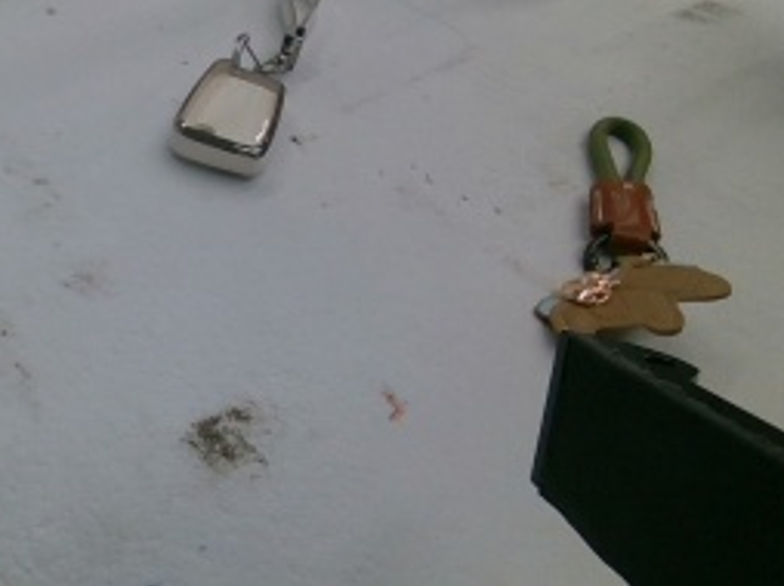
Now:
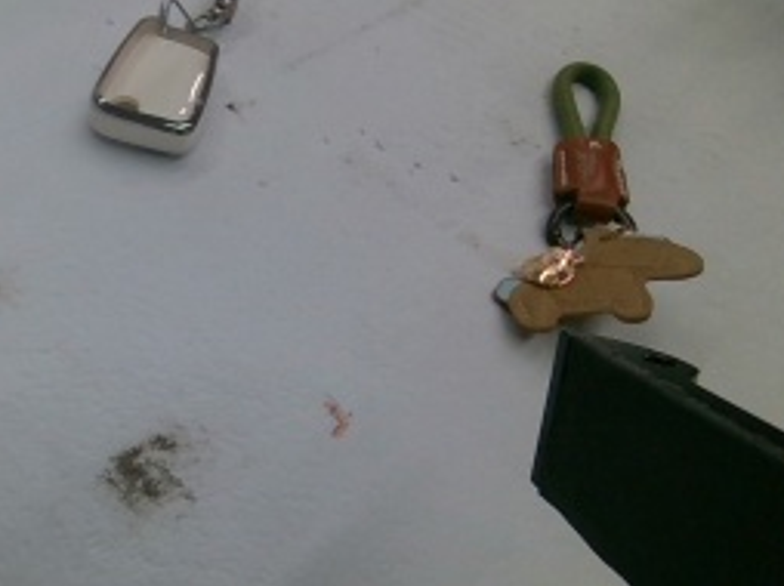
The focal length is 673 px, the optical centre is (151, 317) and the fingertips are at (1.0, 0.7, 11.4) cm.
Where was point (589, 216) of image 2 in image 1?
[624, 247]
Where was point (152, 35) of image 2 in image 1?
[226, 74]
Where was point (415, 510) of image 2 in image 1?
[465, 487]
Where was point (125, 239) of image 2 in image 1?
[202, 244]
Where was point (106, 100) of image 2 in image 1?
[187, 124]
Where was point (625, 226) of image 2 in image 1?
[657, 256]
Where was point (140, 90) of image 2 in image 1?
[215, 120]
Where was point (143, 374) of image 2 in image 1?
[220, 357]
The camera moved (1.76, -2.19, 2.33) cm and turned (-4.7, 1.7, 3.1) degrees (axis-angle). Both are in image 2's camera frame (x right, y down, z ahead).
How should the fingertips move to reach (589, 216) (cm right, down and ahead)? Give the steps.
Match in image 1: (624, 247)
Lens distortion: small
Without the rotation = (624, 247) rotated by (4.7, -1.7, -3.1) degrees = (595, 168)
Shift in y = 168 − 216 = -48 px
Pixels from centre = 168 − 317 = -149 px
Depth = (focal length × move down − pixels from centre × move ahead) ÷ shift = (673 × (-2.19) − (-149) × 2.33) ÷ (-48) = (-1473.87 − (-347.17)) ÷ (-48) = -1126.7 ÷ (-48) = 23.5 cm
Right of the camera ≈ 15.4 cm
Down from the camera ≈ -3.6 cm
From the fingertips = (right, down, depth) − fingertips = (15.4, -3.6, 23.5) − (1.0, 0.7, 11.4) = (14.4, -4.3, 12.1) cm
Is that point where the fingertips would close? no
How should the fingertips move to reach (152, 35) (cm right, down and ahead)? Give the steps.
Match in image 1: (226, 74)
Lens distortion: small
Without the rotation = (226, 74) rotated by (4.7, -1.7, -3.1) degrees = (193, 7)
Shift in x = 193 − 152 = 41 px
Pixels from centre = 193 − 151 = 42 px
Depth = (focal length × move right − pixels from centre × move ahead) ÷ shift = (673 × 1.76 − 42 × 2.33) ÷ 41 = (1184.48 − 97.86) ÷ 41 = 1086.62 ÷ 41 = 26.5 cm
Right of the camera = (x − centre x) × depth ÷ focal length = (152 − 151) × 26.5 ÷ 673 = 0.0 cm
Down from the camera = (y − centre y) × depth ÷ focal length = (35 − 317) × 26.5 ÷ 673 = -11.1 cm
From the fingertips = (right, down, depth) − fingertips = (0.0, -11.1, 26.5) − (1.0, 0.7, 11.4) = (-1.0, -11.8, 15.1) cm
Is that point where the fingertips would close? no
